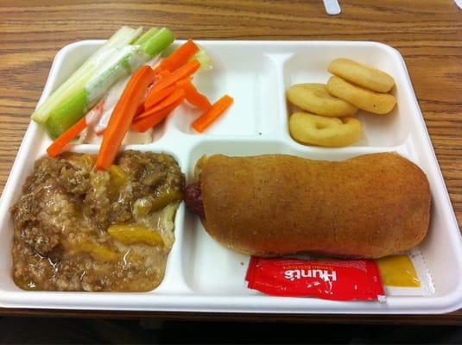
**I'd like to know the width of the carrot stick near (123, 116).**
roughly 1.3 cm

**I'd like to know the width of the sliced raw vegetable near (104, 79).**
roughly 1.8 cm

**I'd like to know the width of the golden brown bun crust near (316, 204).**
roughly 5.1 cm

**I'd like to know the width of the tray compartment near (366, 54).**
roughly 8.9 cm

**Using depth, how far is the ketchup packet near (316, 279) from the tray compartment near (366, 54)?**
roughly 18.0 cm

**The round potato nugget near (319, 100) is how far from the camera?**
roughly 40.0 cm

